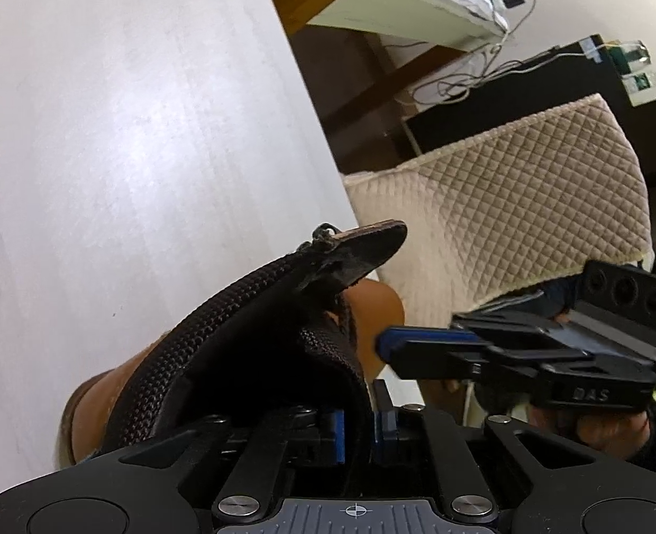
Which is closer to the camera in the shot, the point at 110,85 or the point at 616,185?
the point at 110,85

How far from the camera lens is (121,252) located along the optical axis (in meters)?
0.23

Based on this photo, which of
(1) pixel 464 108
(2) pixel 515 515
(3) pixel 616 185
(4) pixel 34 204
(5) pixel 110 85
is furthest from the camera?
(1) pixel 464 108

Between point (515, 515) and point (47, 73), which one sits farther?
point (47, 73)

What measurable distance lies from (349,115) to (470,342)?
1.47 meters

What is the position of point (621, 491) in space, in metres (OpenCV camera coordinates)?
(0.053, 0.040, 0.049)

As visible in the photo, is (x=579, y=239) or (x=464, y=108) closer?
(x=579, y=239)

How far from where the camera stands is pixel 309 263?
4.20 inches

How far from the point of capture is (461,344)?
0.19 metres

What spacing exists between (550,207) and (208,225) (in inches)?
33.16

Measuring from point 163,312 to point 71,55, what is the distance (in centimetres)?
20.9

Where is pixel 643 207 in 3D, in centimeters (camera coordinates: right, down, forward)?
(73.0, -15.5, 70.4)

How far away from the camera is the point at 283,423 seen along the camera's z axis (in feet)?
0.29

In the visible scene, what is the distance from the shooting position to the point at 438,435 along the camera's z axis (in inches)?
3.05

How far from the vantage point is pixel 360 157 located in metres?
1.47

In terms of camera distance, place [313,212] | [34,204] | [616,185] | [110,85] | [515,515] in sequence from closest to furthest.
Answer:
[515,515], [34,204], [110,85], [313,212], [616,185]

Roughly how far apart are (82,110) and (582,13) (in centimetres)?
161.5

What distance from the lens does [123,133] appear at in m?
0.24

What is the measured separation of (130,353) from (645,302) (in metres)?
0.33

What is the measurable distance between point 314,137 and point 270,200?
0.316 ft

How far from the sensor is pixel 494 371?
0.18 metres

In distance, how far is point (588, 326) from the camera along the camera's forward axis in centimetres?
22.3

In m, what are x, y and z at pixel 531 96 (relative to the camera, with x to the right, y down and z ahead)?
(0.692, -0.604, 1.153)
